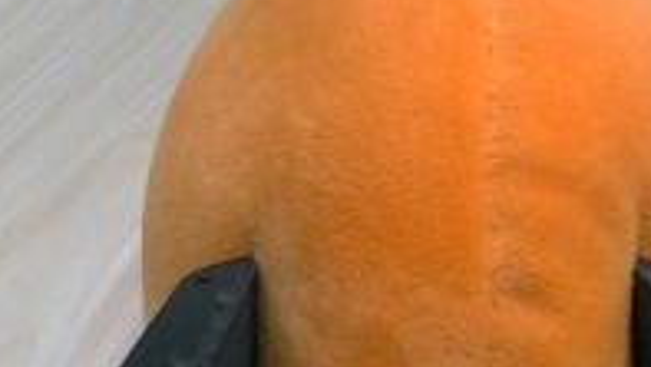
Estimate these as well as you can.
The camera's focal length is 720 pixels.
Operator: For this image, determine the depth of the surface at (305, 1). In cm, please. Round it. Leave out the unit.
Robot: 10
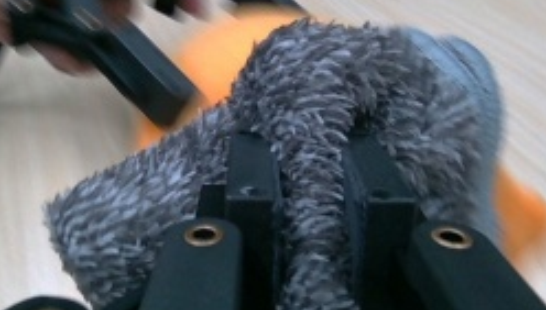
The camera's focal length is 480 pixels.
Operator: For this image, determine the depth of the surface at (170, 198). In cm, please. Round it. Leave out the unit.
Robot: 9
